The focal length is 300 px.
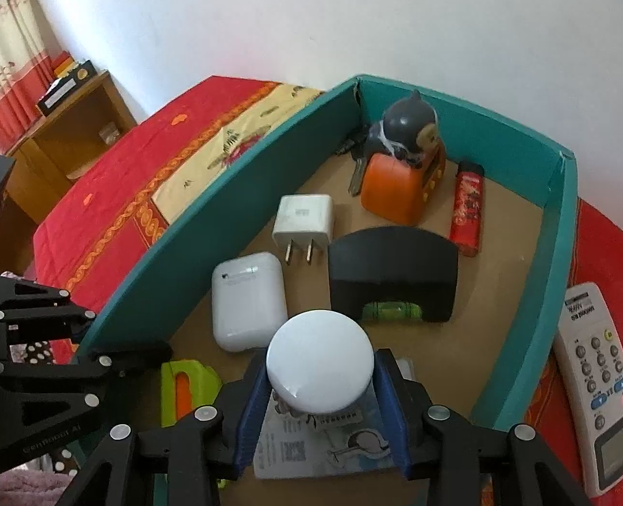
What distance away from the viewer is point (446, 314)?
5.42 inches

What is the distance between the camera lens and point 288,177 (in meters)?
0.208

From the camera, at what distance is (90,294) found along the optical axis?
215mm

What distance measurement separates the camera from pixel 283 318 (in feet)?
0.499

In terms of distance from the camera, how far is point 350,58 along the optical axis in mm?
258

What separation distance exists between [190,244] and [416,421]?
0.480 ft

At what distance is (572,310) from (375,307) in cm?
12.2

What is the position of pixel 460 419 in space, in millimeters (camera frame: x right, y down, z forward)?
(40, 44, 63)

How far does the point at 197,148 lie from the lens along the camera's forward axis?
0.964ft

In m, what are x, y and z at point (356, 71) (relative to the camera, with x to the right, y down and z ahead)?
(0.044, -0.191, 0.267)

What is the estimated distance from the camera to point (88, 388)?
102 millimetres

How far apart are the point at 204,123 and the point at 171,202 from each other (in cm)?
13.4

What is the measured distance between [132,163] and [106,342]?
275 mm

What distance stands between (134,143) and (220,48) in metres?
0.193

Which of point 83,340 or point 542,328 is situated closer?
point 542,328

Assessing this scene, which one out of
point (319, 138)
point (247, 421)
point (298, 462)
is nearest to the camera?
point (247, 421)

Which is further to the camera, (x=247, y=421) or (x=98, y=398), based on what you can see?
(x=98, y=398)

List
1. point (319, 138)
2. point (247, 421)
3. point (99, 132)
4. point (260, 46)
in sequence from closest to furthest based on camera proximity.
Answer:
point (247, 421) < point (319, 138) < point (260, 46) < point (99, 132)

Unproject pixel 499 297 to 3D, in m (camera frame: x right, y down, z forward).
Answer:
(0.110, 0.025, 0.148)

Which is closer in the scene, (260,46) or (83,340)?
(83,340)

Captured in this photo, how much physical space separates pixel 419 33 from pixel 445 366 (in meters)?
0.254

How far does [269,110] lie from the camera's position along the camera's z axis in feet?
1.013

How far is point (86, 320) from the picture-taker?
5.32 inches
